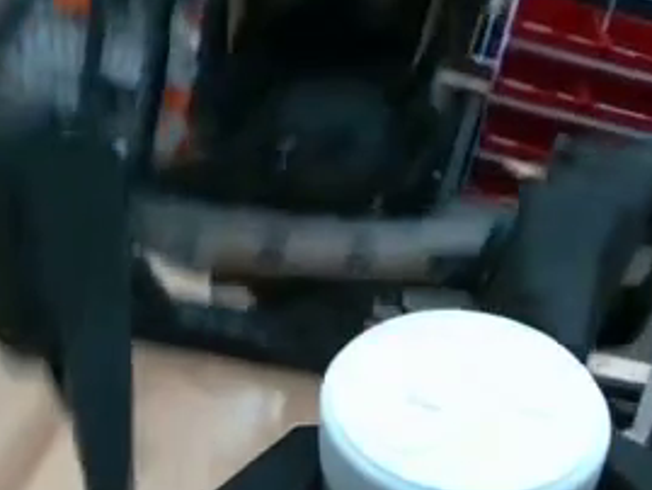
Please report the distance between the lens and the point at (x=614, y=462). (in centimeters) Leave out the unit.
8.7
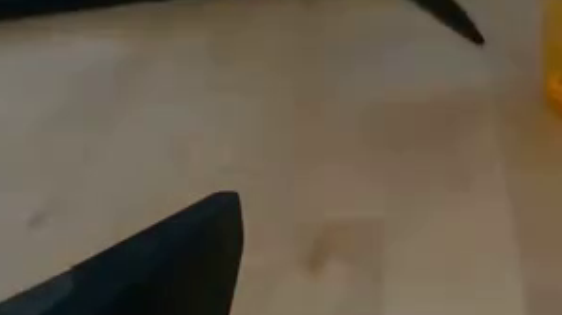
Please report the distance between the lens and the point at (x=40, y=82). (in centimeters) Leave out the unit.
38.2
